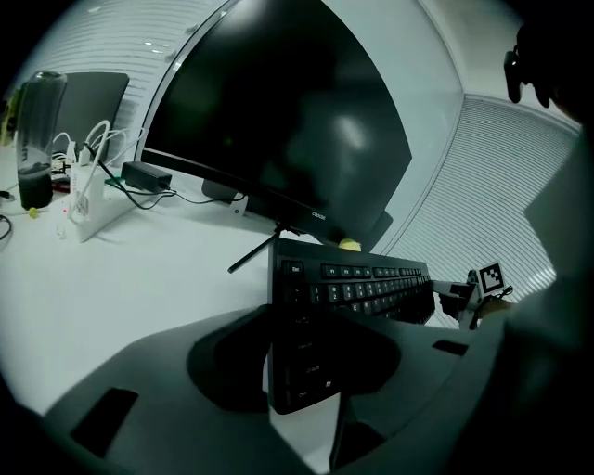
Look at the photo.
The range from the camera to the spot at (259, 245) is 269mm.
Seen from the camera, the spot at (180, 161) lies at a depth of 127mm.
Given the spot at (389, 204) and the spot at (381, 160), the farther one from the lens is the spot at (389, 204).
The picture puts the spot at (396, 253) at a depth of 795mm.
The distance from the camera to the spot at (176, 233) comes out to 191mm.
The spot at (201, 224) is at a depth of 249mm.
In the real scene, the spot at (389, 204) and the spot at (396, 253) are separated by 357mm, point to point.
